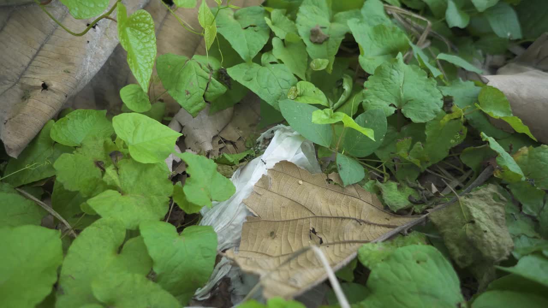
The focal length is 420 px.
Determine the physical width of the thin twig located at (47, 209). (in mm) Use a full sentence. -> The width of the thin twig located at (47, 209) is 4 millimeters.
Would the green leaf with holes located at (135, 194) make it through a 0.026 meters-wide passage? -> nope
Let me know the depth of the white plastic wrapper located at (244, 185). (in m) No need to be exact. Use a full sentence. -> From where the picture was taken, the white plastic wrapper located at (244, 185) is about 0.33 meters away.
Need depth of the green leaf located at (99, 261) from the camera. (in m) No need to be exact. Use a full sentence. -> In this image, the depth of the green leaf located at (99, 261) is roughly 0.27 meters.
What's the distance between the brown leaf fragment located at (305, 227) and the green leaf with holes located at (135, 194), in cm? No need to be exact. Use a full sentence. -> The distance separating the brown leaf fragment located at (305, 227) and the green leaf with holes located at (135, 194) is roughly 13 centimeters.
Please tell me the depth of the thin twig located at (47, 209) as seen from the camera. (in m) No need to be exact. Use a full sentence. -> From where the picture was taken, the thin twig located at (47, 209) is about 0.32 meters away.
